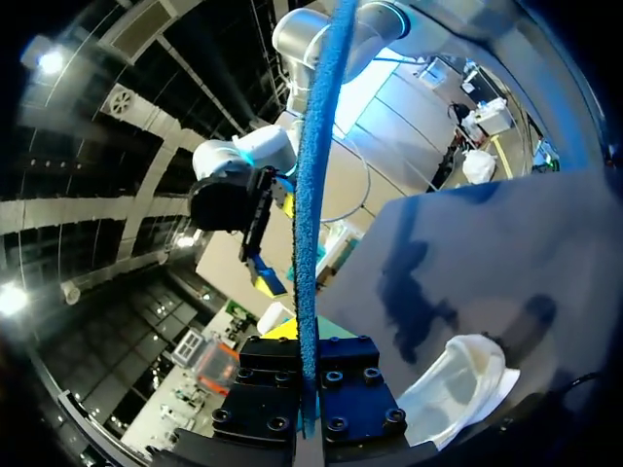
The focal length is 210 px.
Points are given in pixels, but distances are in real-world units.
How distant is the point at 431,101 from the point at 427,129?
0.429 meters

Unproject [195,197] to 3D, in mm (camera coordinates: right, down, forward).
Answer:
(-134, -47, 210)

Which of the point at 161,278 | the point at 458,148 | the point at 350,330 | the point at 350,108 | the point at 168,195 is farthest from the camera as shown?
the point at 161,278

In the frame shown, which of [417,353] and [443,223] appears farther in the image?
[443,223]

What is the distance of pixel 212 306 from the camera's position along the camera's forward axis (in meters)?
7.381

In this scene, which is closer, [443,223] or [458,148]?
[443,223]

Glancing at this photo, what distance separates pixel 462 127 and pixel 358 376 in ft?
8.708

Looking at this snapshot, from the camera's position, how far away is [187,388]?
15.591 feet

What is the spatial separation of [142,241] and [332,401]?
877.8 centimetres

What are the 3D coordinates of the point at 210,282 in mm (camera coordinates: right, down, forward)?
(-1330, 594, 2498)

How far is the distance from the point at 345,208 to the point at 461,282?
1868mm

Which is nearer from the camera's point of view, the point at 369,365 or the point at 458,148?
the point at 369,365

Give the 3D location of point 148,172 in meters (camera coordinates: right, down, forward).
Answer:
(-5.035, -2.052, 4.723)

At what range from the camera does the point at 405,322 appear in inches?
14.60

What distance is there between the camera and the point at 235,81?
503.0 cm

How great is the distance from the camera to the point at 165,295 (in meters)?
6.576

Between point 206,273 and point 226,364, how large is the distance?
1385 mm

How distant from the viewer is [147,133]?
13.971ft

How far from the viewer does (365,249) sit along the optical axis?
851mm

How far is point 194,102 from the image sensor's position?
4709 millimetres

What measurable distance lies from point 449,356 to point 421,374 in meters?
0.136

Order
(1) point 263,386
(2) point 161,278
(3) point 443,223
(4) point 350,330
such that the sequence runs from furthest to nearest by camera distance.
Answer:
(2) point 161,278
(4) point 350,330
(3) point 443,223
(1) point 263,386

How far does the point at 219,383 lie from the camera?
7.270 feet
